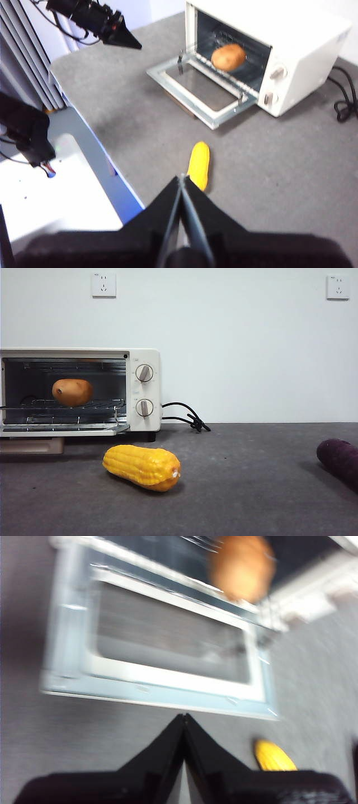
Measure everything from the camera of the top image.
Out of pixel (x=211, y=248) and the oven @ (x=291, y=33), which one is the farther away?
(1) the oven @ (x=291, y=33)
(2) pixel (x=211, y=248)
1
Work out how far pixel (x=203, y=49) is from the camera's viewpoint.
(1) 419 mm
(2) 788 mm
2
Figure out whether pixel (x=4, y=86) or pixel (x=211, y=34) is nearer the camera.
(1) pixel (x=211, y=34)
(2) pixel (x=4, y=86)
1
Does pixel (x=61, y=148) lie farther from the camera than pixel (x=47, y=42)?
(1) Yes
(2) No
2
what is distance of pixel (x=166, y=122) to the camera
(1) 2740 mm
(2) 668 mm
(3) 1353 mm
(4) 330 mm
2
